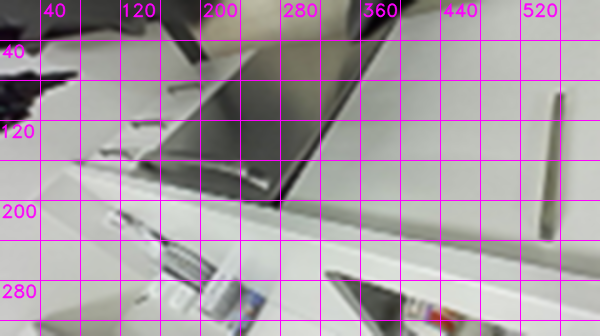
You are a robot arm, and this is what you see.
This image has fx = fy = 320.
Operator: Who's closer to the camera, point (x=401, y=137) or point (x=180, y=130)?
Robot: Point (x=401, y=137)
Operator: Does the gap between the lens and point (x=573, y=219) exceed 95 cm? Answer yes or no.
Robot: No
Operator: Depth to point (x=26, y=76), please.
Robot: 64.7 cm
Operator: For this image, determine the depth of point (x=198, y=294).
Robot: 128.8 cm
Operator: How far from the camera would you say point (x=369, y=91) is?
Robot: 80.0 cm
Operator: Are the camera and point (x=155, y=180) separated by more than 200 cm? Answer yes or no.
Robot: No
